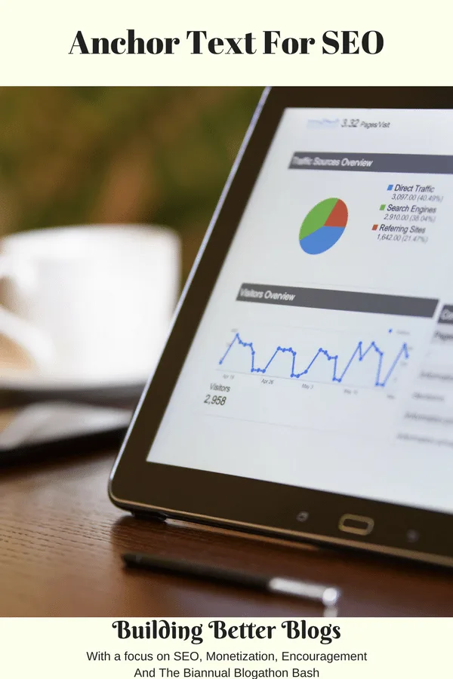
The range from the camera to the spot at (31,516) is 69.2 cm.
Looking at the stylus pen at (235,578) and the spot at (215,281), the camera sits closer to the stylus pen at (235,578).
Seen from the camera, the spot at (418,174) lies at a depth of 67.2 cm.
